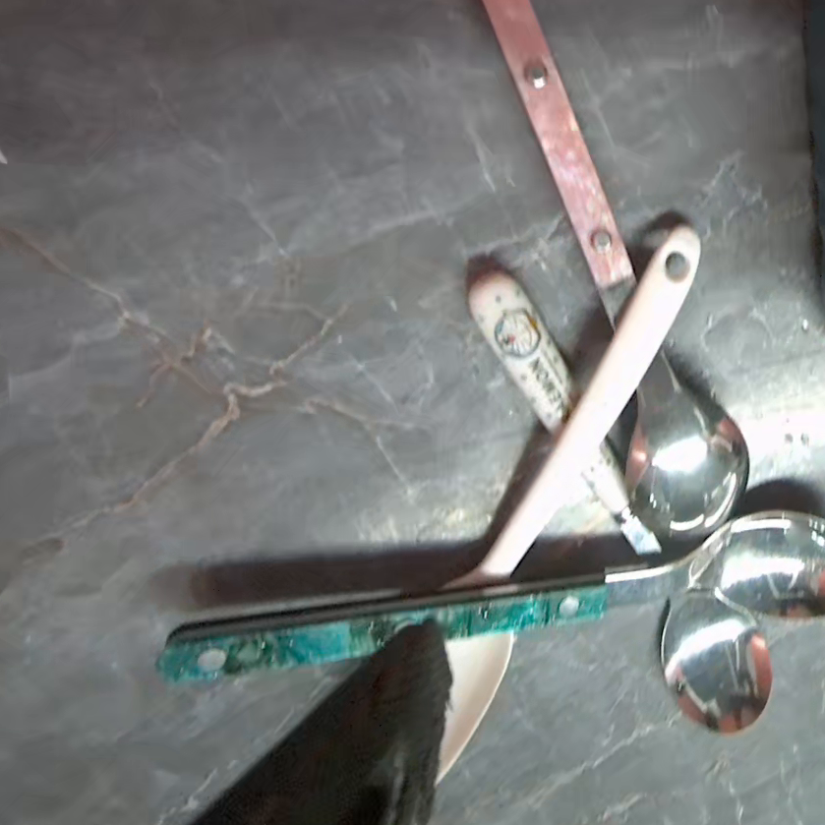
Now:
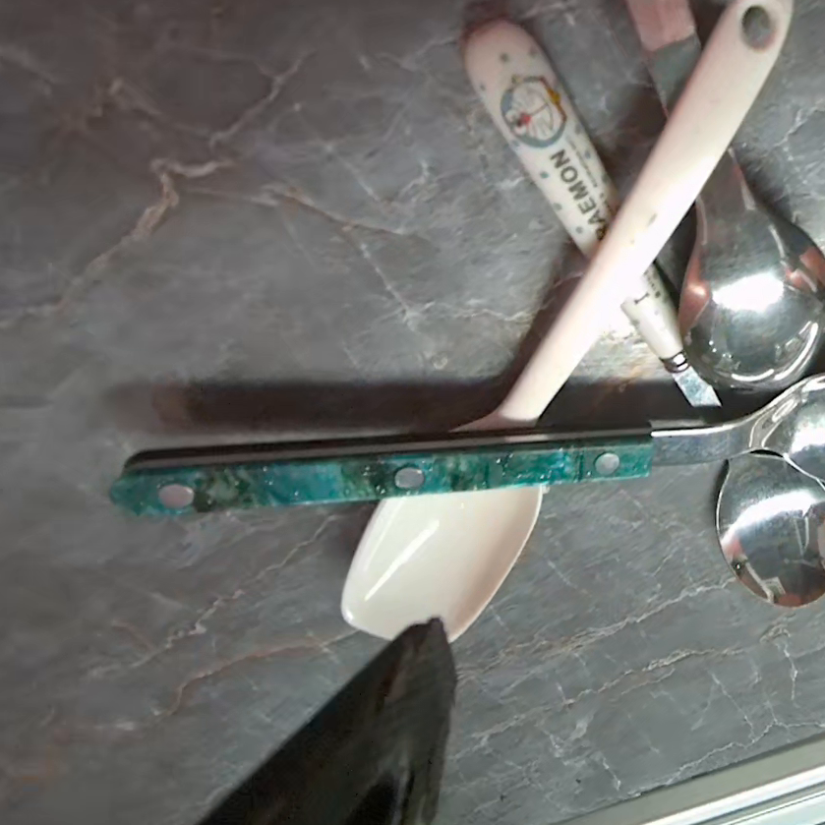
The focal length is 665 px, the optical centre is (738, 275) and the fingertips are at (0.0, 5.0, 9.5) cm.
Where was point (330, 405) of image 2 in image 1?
[336, 574]
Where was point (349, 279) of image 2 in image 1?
[364, 467]
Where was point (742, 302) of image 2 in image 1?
[674, 463]
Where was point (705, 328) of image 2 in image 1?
[646, 486]
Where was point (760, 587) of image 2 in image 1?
[700, 712]
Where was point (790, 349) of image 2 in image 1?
[715, 498]
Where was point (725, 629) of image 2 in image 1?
[673, 769]
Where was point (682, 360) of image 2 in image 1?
[629, 513]
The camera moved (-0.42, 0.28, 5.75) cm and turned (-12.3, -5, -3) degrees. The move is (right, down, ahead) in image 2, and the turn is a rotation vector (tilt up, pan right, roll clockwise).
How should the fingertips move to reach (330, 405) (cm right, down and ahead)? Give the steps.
Same point in image 1: (336, 574)
Lens distortion: small
Without the rotation = (336, 574) rotated by (12.3, 5, 3) degrees = (424, 389)
Disparity in x = 424 - 330 = 94 px
Pixels from centre = 424 - 738 = -314 px
Depth = (focal length × move right - pixels from centre × move ahead) / disparity = (665 × (-0.42) - (-314) × 5.75) / 94 = (-279.3 - (-1805.5)) / 94 = 1526.2 / 94 = 16.2 cm
Right of the camera ≈ -9.9 cm
Down from the camera ≈ 3.0 cm
Offset = (right, down, depth) - fingertips = (-9.9, 3.0, 16.2) - (0.0, 5.0, 9.5) = (-9.9, -2.0, 6.7) cm
Would closing now pinch that exact spot? no
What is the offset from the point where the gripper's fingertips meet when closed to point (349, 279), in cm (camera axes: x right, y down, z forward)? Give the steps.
Same point in image 1: (364, 467)
Lens distortion: small
Without the rotation = (364, 467) rotated by (12.3, 5, 3) degrees = (443, 298)
Disparity in x = 443 - 349 = 94 px
Pixels from centre = 443 - 738 = -295 px
Depth = (focal length × move right - pixels from centre × move ahead) / disparity = (665 × (-0.42) - (-295) × 5.75) / 94 = (-279.3 - (-1696.25)) / 94 = 1416.95 / 94 = 15.1 cm
Right of the camera = (x - centre x) × depth / focal length = (349 - 738) × 15.1 / 665 = -8.8 cm
Down from the camera = (y - centre y) × depth / focal length = (279 - 275) × 15.1 / 665 = 0.1 cm
Offset = (right, down, depth) - fingertips = (-8.8, 0.1, 15.1) - (0.0, 5.0, 9.5) = (-8.8, -4.9, 5.6) cm
Would closing now pinch that exact spot? no
